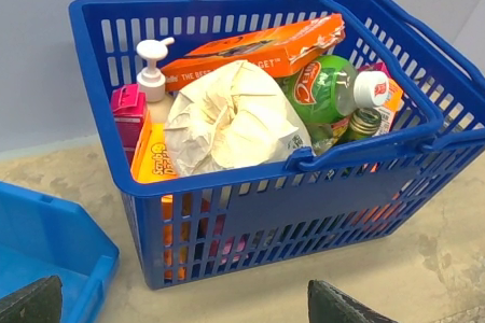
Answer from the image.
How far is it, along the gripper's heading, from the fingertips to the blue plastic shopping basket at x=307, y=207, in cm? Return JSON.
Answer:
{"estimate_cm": 19.5}
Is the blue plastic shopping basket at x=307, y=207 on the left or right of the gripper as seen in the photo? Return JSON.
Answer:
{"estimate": "right"}
